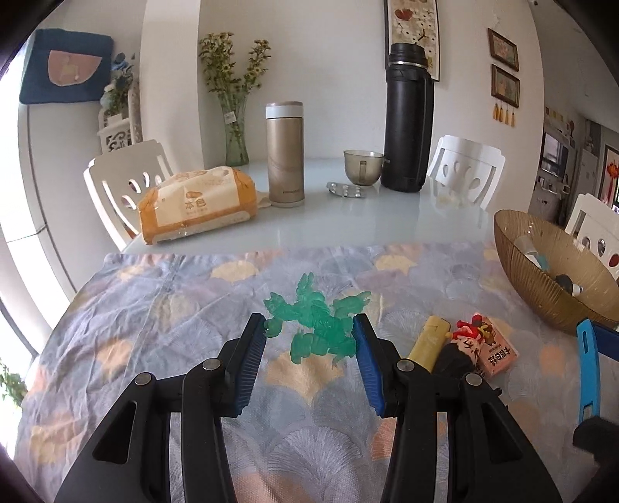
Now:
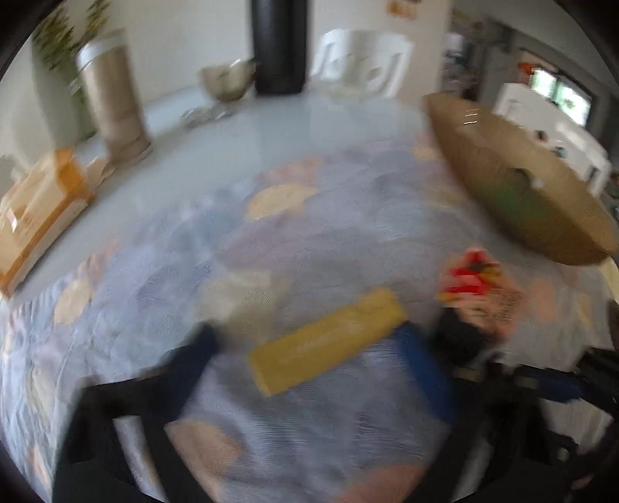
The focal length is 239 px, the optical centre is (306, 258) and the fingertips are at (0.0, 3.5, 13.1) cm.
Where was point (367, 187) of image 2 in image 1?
[447, 269]
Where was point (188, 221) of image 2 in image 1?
[337, 257]
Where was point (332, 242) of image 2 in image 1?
[419, 291]
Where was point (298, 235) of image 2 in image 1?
[401, 283]
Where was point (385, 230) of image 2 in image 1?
[450, 293]
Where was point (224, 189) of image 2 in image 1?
[361, 247]
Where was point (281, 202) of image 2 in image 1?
[395, 265]
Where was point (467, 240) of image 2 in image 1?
[503, 311]
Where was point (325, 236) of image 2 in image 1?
[416, 287]
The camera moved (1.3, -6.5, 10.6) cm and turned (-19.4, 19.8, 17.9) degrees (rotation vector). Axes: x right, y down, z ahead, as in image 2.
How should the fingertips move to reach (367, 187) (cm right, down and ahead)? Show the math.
In image 1: (447, 269)
Lens distortion: significant, but it mostly cancels in the depth
Without the rotation = (447, 269) rotated by (19.4, -19.8, -17.9) degrees = (342, 161)
Shift in y = 161 − 187 = -26 px
Pixels from centre = 161 − 258 = -97 px
Depth = (focal length × move down − pixels from centre × move ahead) ÷ shift = (239 × (-6.5) − (-97) × 10.6) ÷ (-26) = (-1553.5 − (-1028.2)) ÷ (-26) = -525.3 ÷ (-26) = 20.2 cm
Right of the camera ≈ 5.5 cm
Down from the camera ≈ -6.4 cm
Offset = (right, down, depth) − fingertips = (5.5, -6.4, 20.2) − (0.0, 3.5, 13.1) = (5.5, -9.9, 7.1) cm
Between the fingers? no
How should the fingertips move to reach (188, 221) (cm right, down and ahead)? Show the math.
In image 1: (337, 257)
Lens distortion: too large to triangulate
Depth ≈ 16.7 cm
Right of the camera ≈ -9.1 cm
Down from the camera ≈ -2.9 cm
Offset = (right, down, depth) − fingertips = (-9.1, -2.9, 16.7) − (0.0, 3.5, 13.1) = (-9.1, -6.4, 3.6) cm
Between the fingers? no
